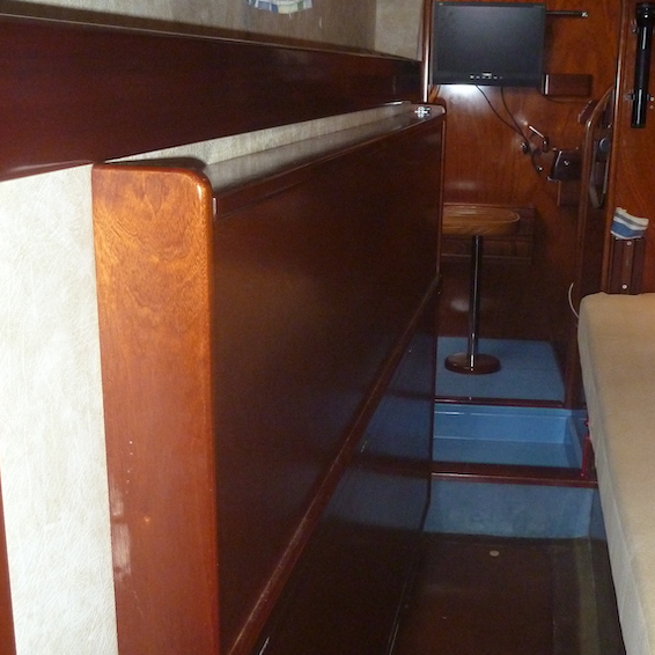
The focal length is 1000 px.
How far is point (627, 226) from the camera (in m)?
2.683
